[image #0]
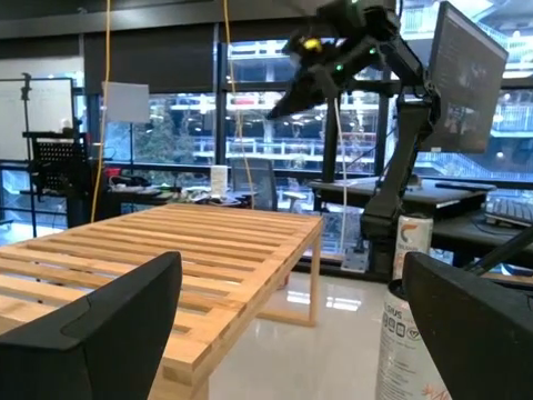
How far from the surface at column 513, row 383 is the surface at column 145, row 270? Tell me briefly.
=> About 82 mm, straight-line.
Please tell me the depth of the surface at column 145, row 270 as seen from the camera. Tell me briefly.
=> Around 90 mm.
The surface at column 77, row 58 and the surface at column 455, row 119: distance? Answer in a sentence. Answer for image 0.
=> They're about 3818 mm apart.
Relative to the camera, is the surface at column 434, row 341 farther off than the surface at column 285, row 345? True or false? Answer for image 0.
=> False.
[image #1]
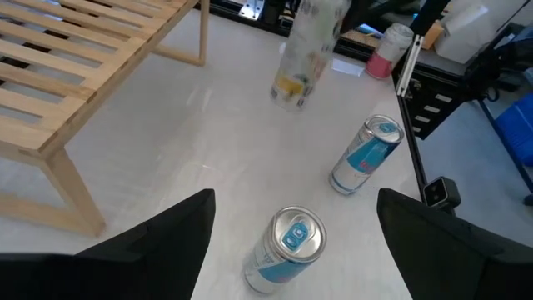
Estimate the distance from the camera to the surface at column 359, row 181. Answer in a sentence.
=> It's 405 mm away.
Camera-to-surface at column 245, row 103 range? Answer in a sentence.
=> It's roughly 518 mm from the lens.
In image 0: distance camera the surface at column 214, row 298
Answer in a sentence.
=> That's 228 mm.
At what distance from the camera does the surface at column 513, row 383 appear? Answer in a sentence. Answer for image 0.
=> It's 66 mm away.
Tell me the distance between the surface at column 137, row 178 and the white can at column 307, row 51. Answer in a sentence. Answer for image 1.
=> It comes to 309 mm.
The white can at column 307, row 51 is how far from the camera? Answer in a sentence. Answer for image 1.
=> It's roughly 412 mm from the lens.
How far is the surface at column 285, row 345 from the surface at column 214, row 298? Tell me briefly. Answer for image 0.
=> Close to 300 mm.
